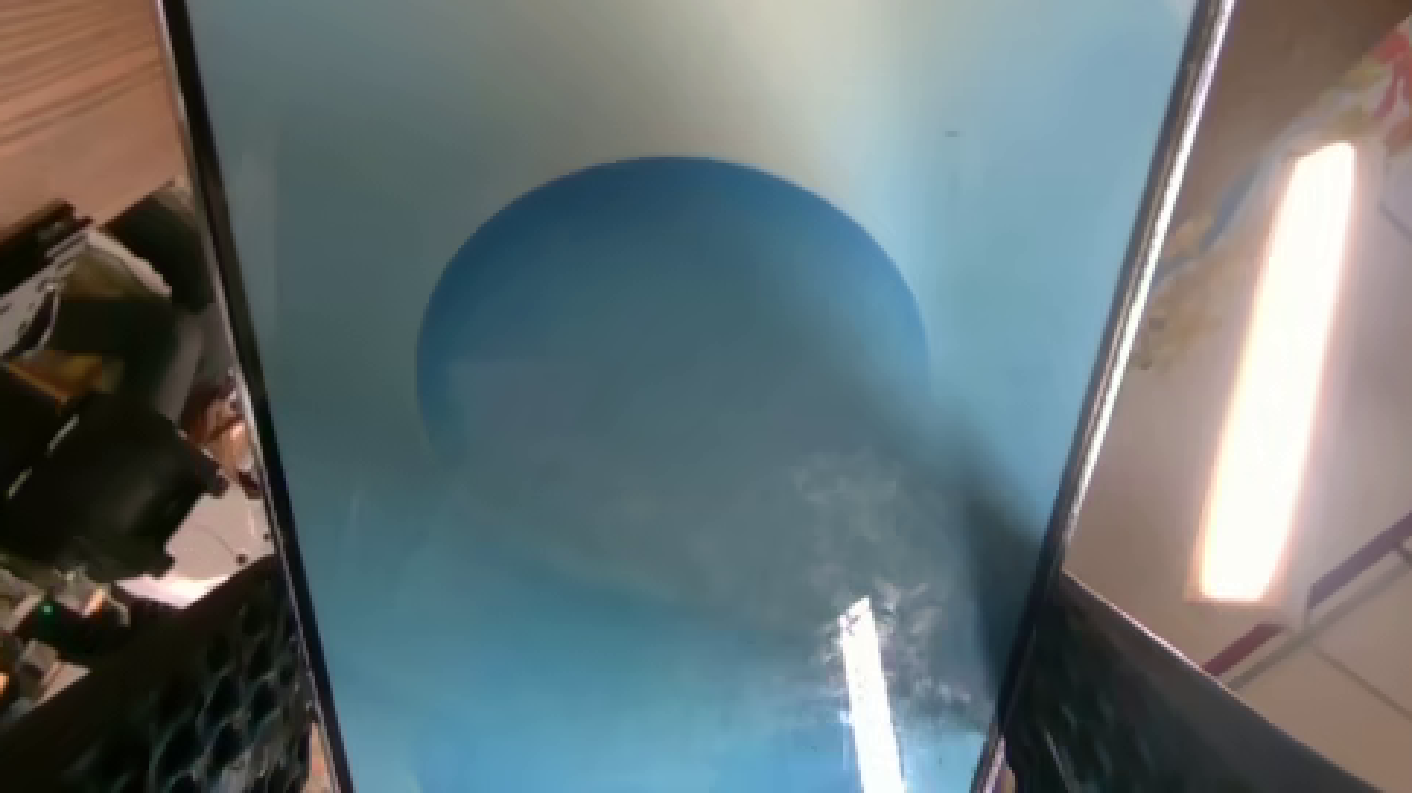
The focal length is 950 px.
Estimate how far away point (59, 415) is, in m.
0.47
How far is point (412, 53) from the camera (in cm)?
6.6
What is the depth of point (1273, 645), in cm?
232.5
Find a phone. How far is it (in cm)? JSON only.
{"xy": [692, 45], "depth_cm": 6.5}
